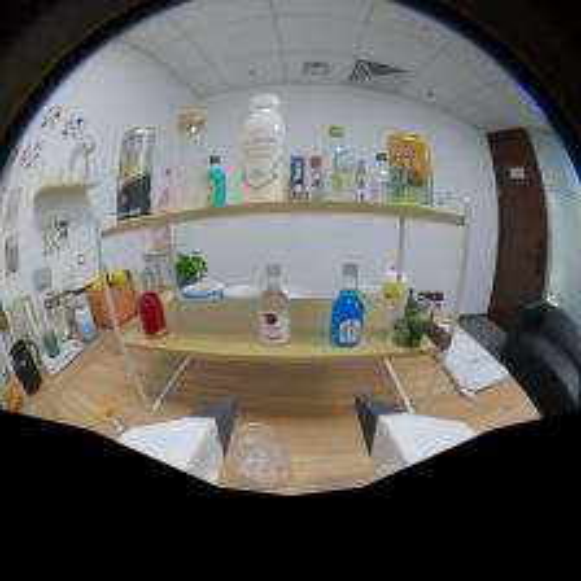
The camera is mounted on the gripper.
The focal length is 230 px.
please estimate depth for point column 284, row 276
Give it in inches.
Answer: The camera is 83.9in from point column 284, row 276.
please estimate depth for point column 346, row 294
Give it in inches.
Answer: The camera is 10.3in from point column 346, row 294.
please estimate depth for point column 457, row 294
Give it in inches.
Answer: The camera is 8.7in from point column 457, row 294.
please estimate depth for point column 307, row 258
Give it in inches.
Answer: The camera is 81.5in from point column 307, row 258.
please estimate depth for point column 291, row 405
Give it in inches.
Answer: The camera is 14.7in from point column 291, row 405.
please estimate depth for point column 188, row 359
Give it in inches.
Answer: The camera is 19.6in from point column 188, row 359.
